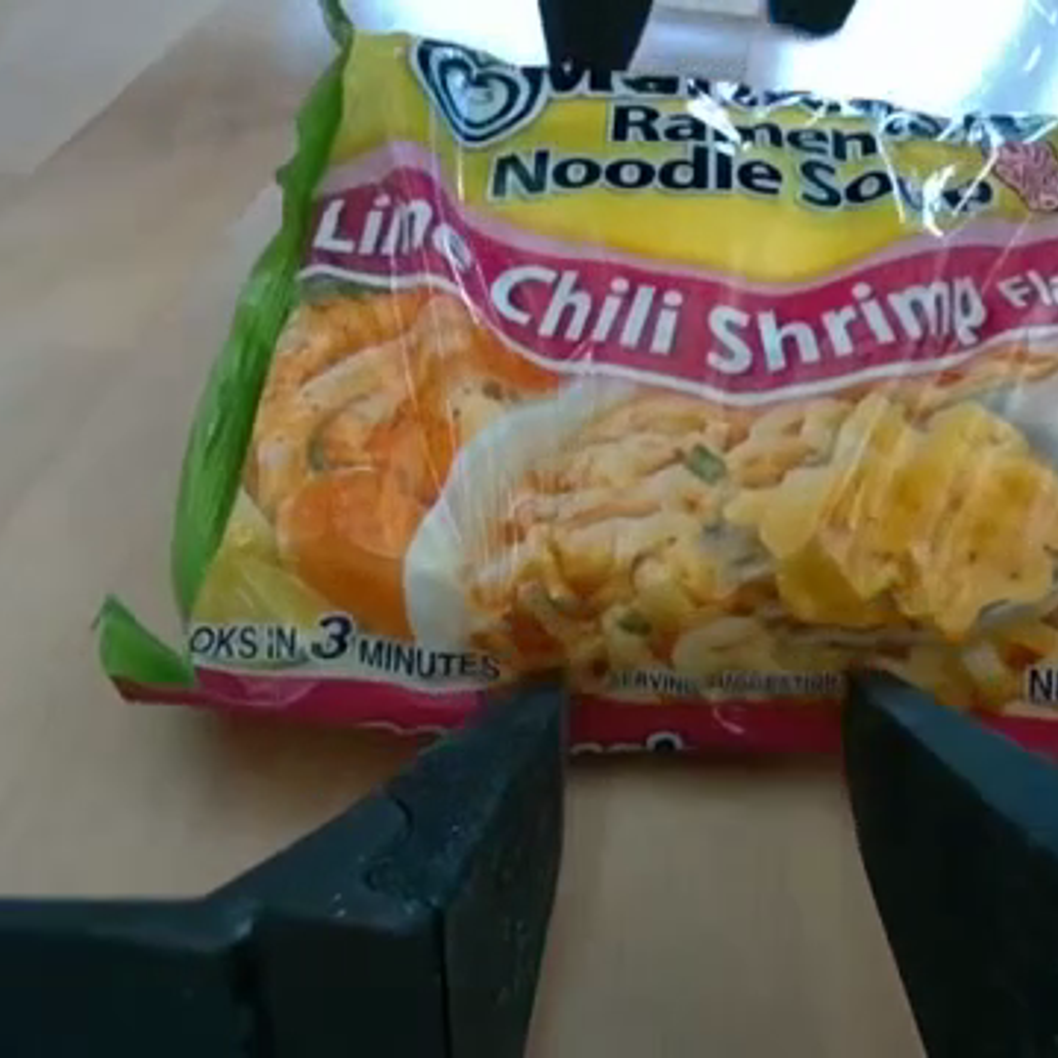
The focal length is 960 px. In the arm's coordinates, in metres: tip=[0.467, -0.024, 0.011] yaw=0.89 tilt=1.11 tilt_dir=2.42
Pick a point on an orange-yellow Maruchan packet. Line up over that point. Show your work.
Orange-yellow Maruchan packet: pixel (686, 427)
Where the gripper would land: (701, 704)
Offset right in the picture: about -0.003 m
Offset up in the picture: about 0.025 m
Picture right, in the arm's axes = (cos(yaw), sin(yaw)) = (cos(0.89), sin(0.89)) = (0.629, 0.777)
Picture up, in the arm's axes = (-sin(yaw), cos(yaw)) = (-0.777, 0.629)
Move = offset right * picture right + offset up * picture up = -0.003 * (0.629, 0.777) + 0.025 * (-0.777, 0.629) = (-0.021, 0.013) m
New position = tip + move = (0.467, -0.024) + (-0.021, 0.013) = (0.446, -0.011) m
Distance to move = sqrt((-0.021)^2 + 0.013^2) = 0.025 m
Lined up already (within 0.02 m)? 0.025 >= 0.02, so no
